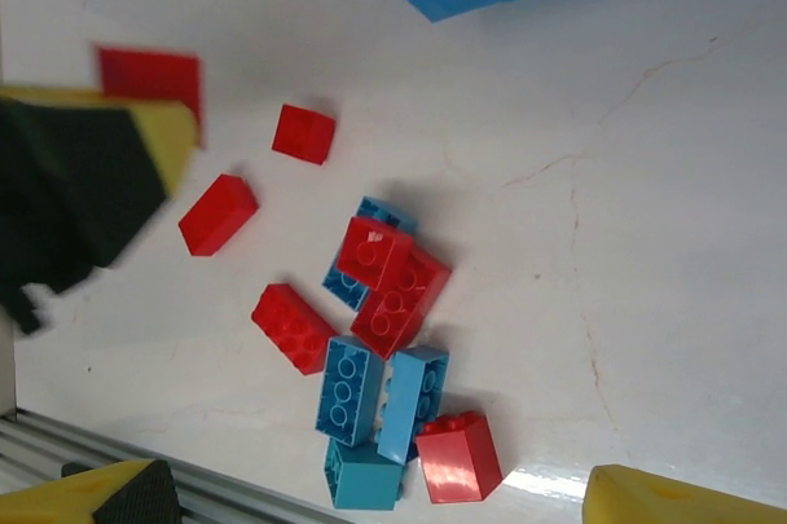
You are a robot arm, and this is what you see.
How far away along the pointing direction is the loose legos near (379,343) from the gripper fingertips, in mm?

194 millimeters.

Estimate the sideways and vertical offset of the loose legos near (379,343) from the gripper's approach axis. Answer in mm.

2 millimeters right, 87 millimeters down.

